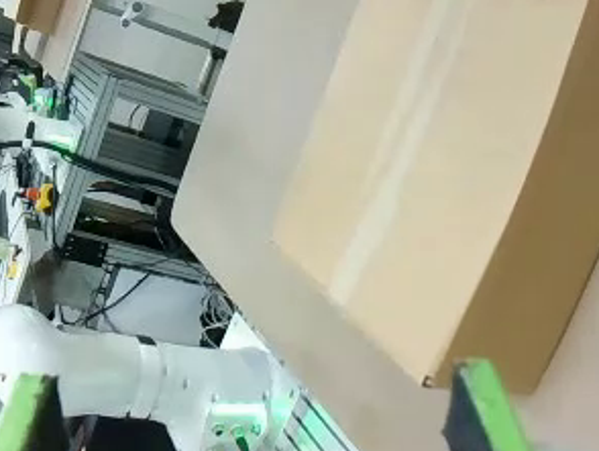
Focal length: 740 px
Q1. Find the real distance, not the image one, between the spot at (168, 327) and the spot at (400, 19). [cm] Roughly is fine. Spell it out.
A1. two hundred three centimetres

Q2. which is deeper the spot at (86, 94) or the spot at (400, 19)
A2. the spot at (86, 94)

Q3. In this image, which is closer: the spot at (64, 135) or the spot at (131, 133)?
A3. the spot at (64, 135)

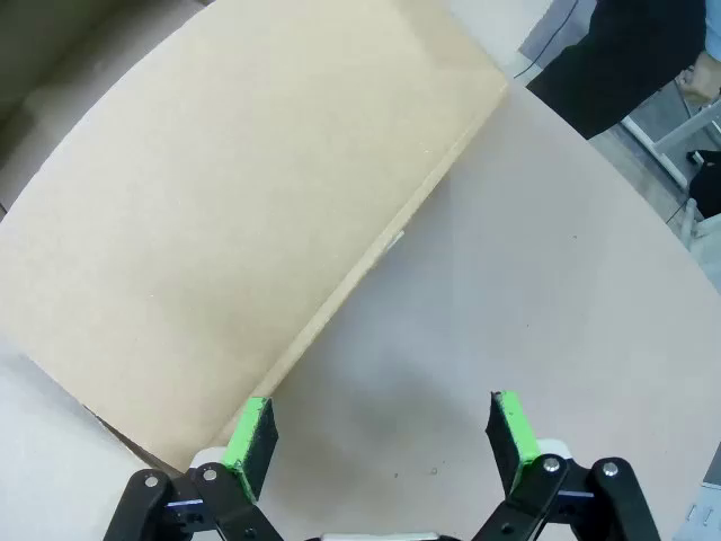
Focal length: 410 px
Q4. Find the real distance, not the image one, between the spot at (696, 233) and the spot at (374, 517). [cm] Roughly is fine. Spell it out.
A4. one hundred eighty-six centimetres

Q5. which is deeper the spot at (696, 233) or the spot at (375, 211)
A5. the spot at (696, 233)

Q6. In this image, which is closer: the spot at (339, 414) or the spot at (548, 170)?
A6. the spot at (339, 414)

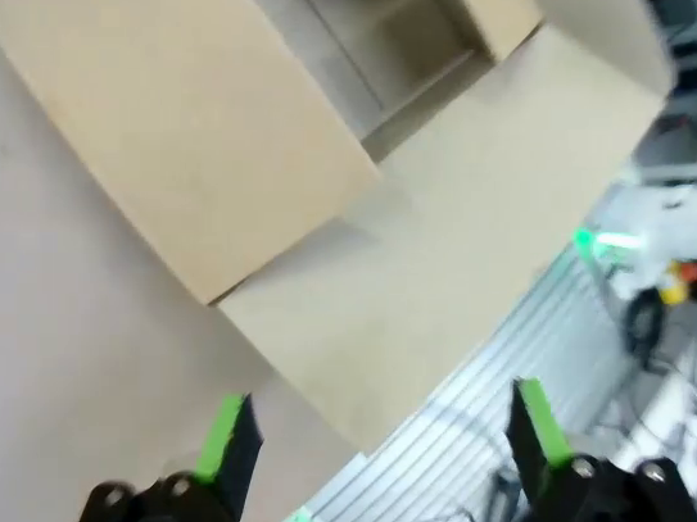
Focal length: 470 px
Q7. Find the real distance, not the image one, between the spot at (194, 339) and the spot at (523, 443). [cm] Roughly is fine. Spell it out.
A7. thirty centimetres

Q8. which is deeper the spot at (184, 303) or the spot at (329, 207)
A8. the spot at (184, 303)

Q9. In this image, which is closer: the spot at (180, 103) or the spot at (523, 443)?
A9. the spot at (523, 443)

